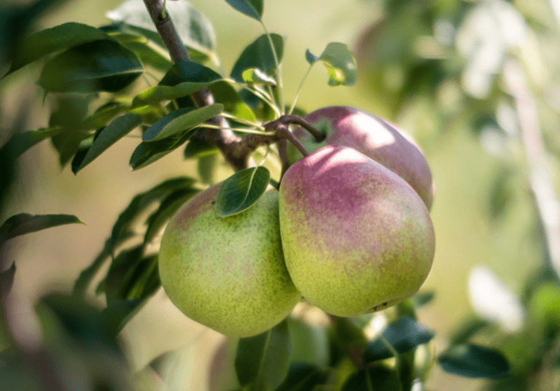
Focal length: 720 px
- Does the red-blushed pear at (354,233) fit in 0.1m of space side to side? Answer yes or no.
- yes
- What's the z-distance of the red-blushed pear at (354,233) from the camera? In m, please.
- around 0.313m
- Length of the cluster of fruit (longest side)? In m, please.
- around 0.137m
